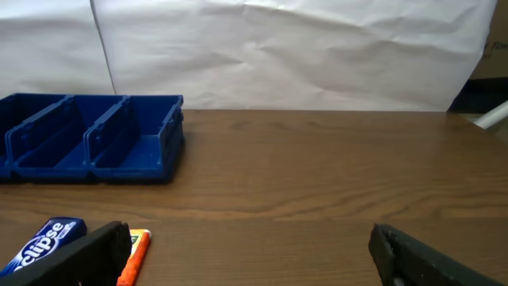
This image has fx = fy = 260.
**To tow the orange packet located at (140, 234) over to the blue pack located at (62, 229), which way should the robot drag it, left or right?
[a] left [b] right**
a

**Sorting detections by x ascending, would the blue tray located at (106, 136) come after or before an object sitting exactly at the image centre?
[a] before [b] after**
a

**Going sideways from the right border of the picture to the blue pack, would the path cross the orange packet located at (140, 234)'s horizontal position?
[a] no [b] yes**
b

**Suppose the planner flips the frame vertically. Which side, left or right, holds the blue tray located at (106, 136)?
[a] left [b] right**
a

